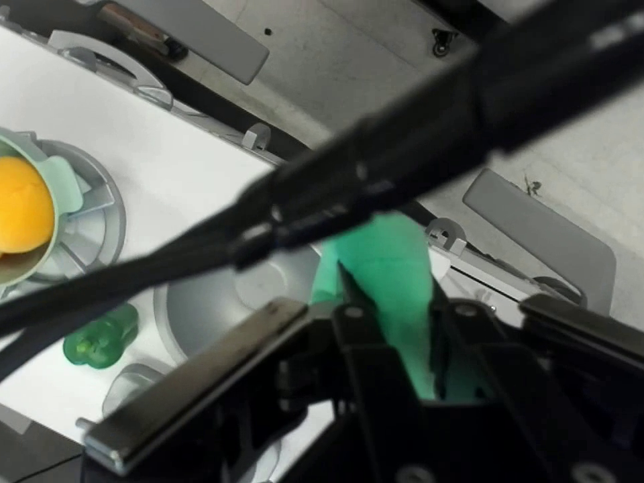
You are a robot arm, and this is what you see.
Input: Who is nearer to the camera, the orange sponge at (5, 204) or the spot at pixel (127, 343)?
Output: the orange sponge at (5, 204)
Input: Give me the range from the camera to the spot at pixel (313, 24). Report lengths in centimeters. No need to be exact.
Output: roughly 122 cm
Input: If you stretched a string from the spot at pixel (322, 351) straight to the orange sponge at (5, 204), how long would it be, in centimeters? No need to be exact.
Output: roughly 29 cm
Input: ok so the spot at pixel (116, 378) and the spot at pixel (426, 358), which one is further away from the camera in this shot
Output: the spot at pixel (116, 378)
